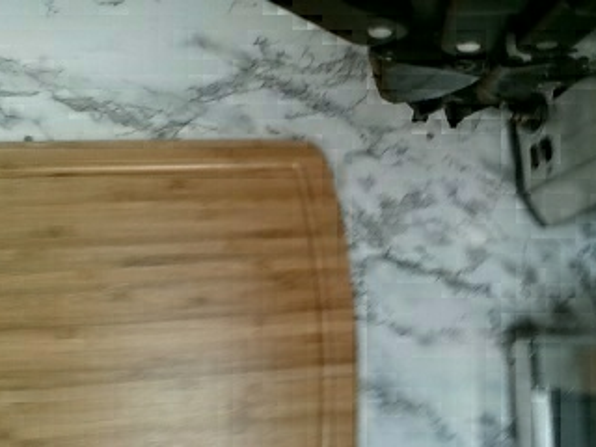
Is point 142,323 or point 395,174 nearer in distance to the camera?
point 142,323

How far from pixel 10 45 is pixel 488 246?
0.384 meters

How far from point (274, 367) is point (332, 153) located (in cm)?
16.3

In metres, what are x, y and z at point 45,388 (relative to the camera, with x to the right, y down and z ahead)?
(-0.157, 0.103, 0.372)

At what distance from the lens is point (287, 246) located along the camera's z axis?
0.402 m

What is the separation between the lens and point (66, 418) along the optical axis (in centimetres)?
37.0

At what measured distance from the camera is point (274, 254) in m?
0.401

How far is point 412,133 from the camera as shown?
0.447m

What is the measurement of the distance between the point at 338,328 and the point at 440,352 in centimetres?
8.3

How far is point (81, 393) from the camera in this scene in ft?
1.225

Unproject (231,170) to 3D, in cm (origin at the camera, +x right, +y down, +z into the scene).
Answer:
(-4.6, -3.8, 40.9)

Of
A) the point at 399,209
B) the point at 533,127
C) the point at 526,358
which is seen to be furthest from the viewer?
the point at 399,209

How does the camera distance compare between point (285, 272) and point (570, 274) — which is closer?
point (285, 272)

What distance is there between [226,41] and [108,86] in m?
0.093

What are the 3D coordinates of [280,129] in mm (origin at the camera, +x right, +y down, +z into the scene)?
(-13, -71, 437)

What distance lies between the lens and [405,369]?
1.354 ft

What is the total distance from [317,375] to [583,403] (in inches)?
7.00

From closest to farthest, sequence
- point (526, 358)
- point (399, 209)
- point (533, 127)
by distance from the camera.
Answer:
point (526, 358) < point (533, 127) < point (399, 209)

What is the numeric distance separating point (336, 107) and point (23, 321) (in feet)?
0.859

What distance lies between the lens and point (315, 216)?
40.8 centimetres

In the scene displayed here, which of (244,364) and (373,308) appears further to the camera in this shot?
(373,308)

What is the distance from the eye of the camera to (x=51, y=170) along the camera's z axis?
398mm

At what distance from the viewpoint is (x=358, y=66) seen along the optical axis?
0.452 meters
